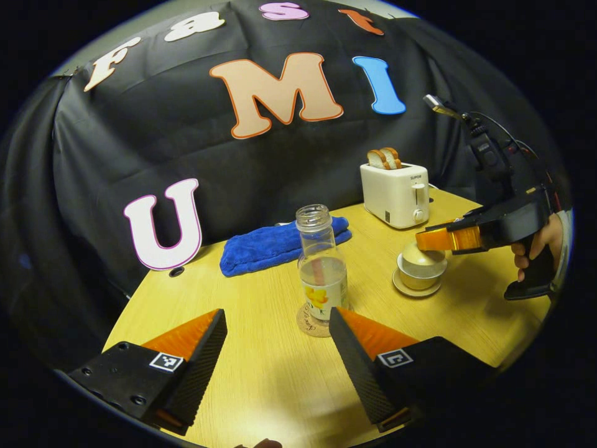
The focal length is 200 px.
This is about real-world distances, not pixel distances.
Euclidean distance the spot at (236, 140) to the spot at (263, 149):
82 millimetres
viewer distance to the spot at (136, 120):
376 millimetres
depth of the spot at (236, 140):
492 millimetres
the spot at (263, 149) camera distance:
522 millimetres
